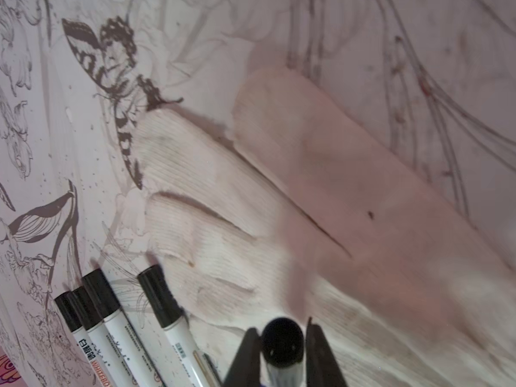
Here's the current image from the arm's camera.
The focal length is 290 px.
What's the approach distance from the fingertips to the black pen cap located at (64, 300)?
Along the gripper's pointing direction, the black pen cap located at (64, 300) lies ahead of the fingertips by 13.2 centimeters.
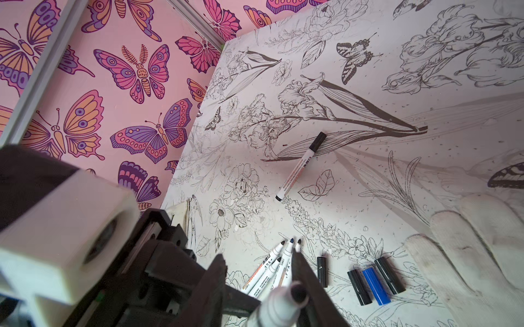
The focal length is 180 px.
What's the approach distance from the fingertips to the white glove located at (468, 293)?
Along the gripper's pointing direction, the white glove located at (468, 293) lies ahead of the fingertips by 4.3 centimeters.
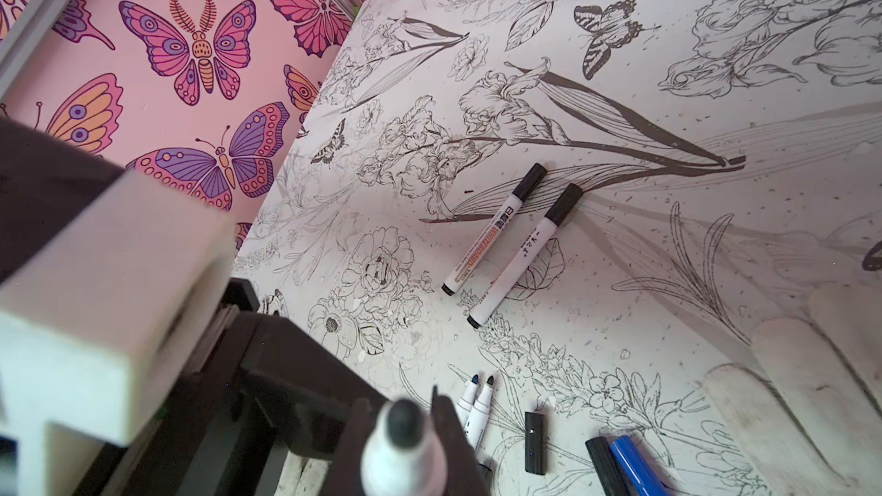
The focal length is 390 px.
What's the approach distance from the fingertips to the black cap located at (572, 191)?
Along the gripper's pointing direction, the black cap located at (572, 191) lies ahead of the fingertips by 22.5 centimeters.
